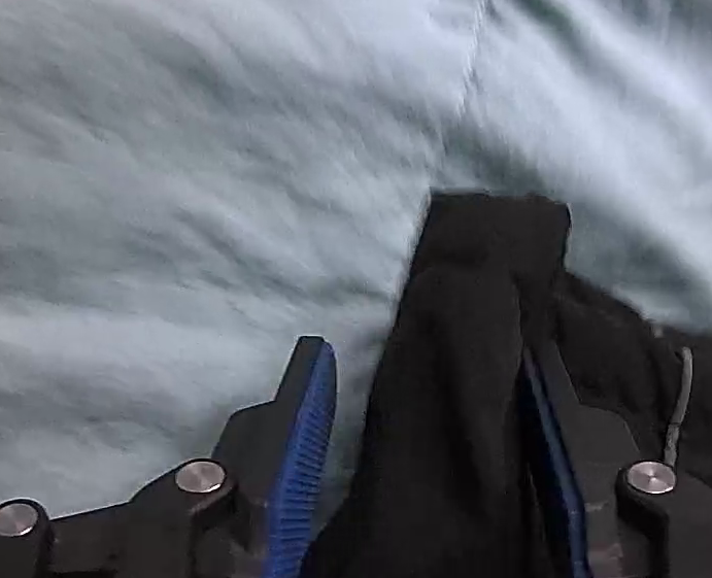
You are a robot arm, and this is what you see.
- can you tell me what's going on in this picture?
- a gripper with blue-lined fingers is reaching around some black fabric lying on a pale, wrinkled bluish-green cloth.
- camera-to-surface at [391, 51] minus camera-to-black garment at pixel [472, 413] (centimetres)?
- 2.2 cm
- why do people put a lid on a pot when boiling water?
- a lid traps the heat so the water boils faster.
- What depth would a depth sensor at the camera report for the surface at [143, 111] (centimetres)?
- 12.2 cm
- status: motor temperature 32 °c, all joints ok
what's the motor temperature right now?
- 32 °c
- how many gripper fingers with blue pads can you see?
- there are two gripper fingers with blue pads.
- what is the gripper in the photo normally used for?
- grabbing and holding things
